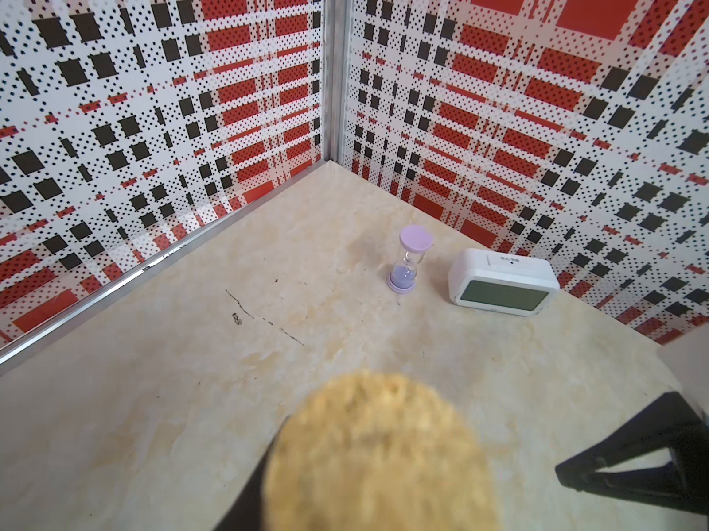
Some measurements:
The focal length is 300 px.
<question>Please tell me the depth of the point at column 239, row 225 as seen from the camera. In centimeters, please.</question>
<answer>52.0 cm</answer>
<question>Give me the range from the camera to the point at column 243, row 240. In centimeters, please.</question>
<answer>50.0 cm</answer>
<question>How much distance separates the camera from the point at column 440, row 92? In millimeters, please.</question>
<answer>503 mm</answer>
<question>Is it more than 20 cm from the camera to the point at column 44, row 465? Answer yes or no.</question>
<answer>Yes</answer>
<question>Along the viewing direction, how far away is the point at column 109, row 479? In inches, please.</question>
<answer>11.6 in</answer>
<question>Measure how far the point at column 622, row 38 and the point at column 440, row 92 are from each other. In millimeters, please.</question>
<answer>227 mm</answer>
